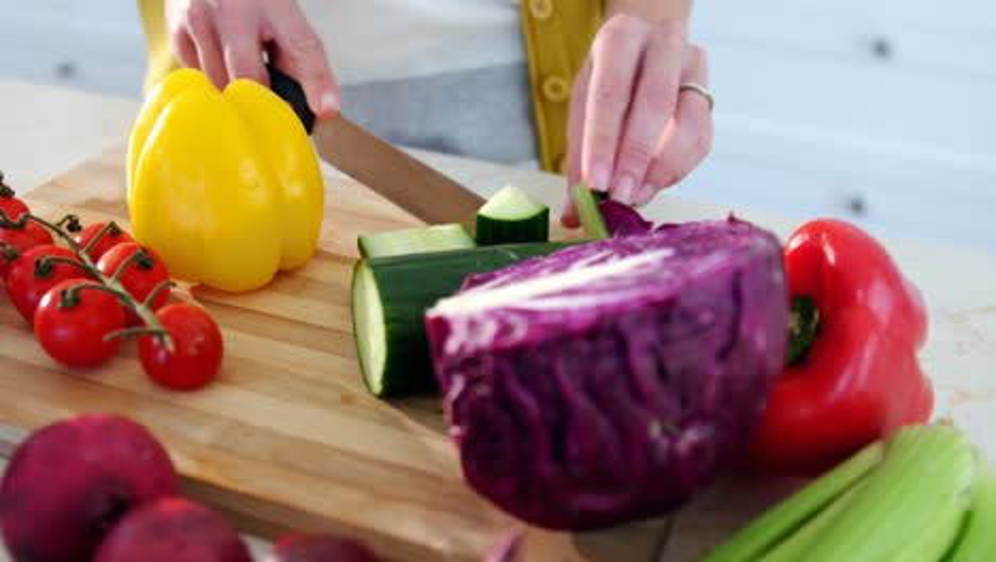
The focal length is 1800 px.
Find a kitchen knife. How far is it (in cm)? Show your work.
Location: (382, 162)
Edge pixels: (267, 69), (473, 224)
Apparent size = √((473 − 267)² + (224 − 69)²) = 258 px
Actual size ≈ 12.3 cm
Depth = focal length × actual size ÷ apparent size = 1800 × 12.3 ÷ 258 = 85.8 cm
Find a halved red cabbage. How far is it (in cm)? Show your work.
Location: (613, 369)
Edge pixels: (456, 441), (784, 288)
Apparent size = √((784 − 456)² + (441 − 288)²) = 362 px
Actual size ≈ 12.6 cm
Depth = focal length × actual size ÷ apparent size = 1800 × 12.6 ÷ 362 = 62.7 cm
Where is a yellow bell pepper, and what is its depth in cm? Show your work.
Location: (222, 182)
Edge pixels: (167, 77), (273, 275)
Apparent size = √((273 − 167)² + (275 − 77)²) = 225 px
Actual size ≈ 9.9 cm
Depth = focal length × actual size ÷ apparent size = 1800 × 9.9 ÷ 225 = 79.2 cm
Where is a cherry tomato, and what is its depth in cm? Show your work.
Location: (79, 324)
Edge pixels: (37, 311), (120, 341)
Apparent size = √((120 − 37)² + (341 − 311)²) = 88 px
Actual size ≈ 3.6 cm
Depth = focal length × actual size ÷ apparent size = 1800 × 3.6 ÷ 88 = 73.6 cm
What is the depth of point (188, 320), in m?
0.729
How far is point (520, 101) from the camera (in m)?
1.052
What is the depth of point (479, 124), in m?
1.049
